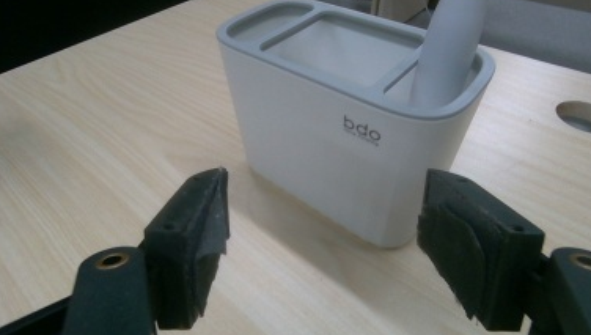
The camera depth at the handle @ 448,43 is 5.9 inches.
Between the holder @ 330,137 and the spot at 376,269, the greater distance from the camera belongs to the spot at 376,269.
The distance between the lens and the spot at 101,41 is 18.0 inches.
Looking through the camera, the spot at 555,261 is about 2.5 inches away.
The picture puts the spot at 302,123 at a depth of 7.5 inches.
